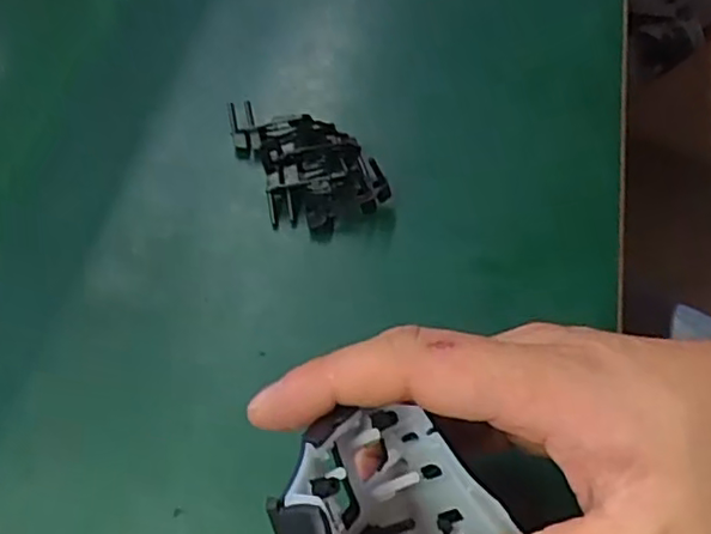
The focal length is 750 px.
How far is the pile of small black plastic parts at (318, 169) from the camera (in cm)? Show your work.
Edge pixels: (248, 100), (317, 238)
Real size ~ 7.6 cm
Size in pixels = sqrt((317 - 248)**2 + (238 - 100)**2) = 154 px
Depth = focal length * real size / size in pixels = 750 * 7.6 / 154 = 37.0 cm
